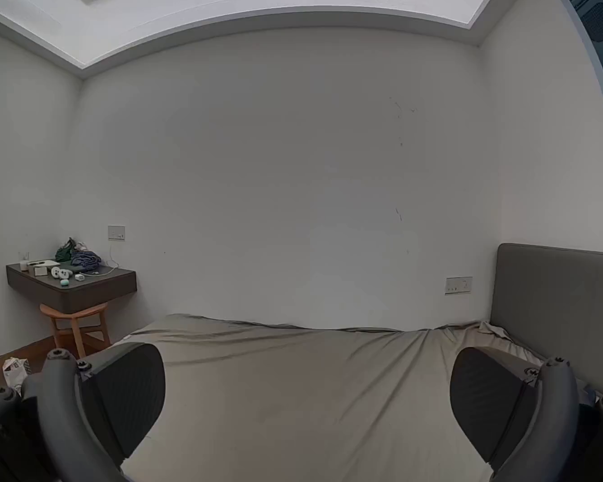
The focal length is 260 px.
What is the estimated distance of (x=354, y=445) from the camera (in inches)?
21.40

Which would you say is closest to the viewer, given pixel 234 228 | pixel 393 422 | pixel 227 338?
pixel 393 422

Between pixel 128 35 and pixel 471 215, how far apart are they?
2.655m

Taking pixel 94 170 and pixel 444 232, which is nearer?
pixel 444 232

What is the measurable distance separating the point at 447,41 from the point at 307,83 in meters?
1.041

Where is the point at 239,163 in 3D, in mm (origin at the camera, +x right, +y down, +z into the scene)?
(-351, -432, 1369)

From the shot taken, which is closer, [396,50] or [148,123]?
[396,50]

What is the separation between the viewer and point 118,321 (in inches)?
60.19

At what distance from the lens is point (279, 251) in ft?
4.517

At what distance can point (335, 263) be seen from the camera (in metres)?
1.351

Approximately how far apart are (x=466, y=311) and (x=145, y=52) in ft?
9.345

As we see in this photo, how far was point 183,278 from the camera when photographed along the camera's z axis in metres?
1.447

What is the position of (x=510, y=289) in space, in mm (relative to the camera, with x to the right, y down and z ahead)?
(1121, 283, 1072)

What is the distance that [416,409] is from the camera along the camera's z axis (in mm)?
663

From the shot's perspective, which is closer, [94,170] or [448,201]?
[448,201]

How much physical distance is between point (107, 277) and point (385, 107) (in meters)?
1.912

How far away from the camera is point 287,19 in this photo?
3.922 ft

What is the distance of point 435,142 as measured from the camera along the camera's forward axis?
1247 mm

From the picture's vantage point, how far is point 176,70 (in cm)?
137.3

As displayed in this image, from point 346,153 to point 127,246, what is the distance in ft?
4.962

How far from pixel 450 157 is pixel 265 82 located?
3.844 ft

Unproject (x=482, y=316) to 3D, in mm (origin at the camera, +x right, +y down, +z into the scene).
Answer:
(1103, 487, 1284)

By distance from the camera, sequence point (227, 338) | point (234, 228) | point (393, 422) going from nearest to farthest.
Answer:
point (393, 422) < point (227, 338) < point (234, 228)
